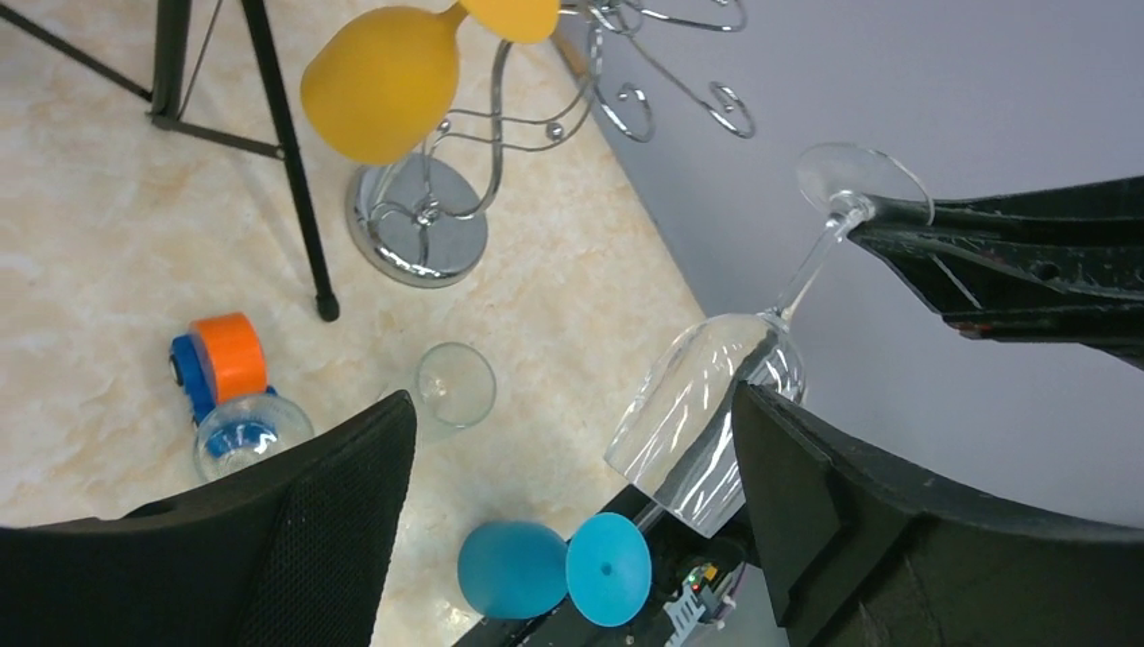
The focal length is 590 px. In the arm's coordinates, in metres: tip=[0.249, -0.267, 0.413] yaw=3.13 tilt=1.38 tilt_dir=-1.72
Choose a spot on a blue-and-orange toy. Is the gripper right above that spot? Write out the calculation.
Blue-and-orange toy: pixel (216, 353)
Where the gripper would land: (279, 539)
Offset right in the picture ≈ -0.076 m
Offset up in the picture ≈ 0.106 m
Picture right, in the arm's axes = (cos(yaw), sin(yaw)) = (cos(3.13), sin(3.13)) = (-1.000, 0.012)
Picture up, in the arm's axes = (-sin(yaw), cos(yaw)) = (-0.012, -1.000)
Move = offset right · picture right + offset up · picture up = -0.076 · (-1.000, 0.012) + 0.106 · (-0.012, -1.000) = (0.075, -0.107) m
Target = tip + move = (0.249, -0.267) + (0.075, -0.107) = (0.324, -0.374) m
Length of the move = √(0.075² + (-0.107)²) = 0.131 m
Lined up (within 0.02 m)? 0.131 ≥ 0.02, so no
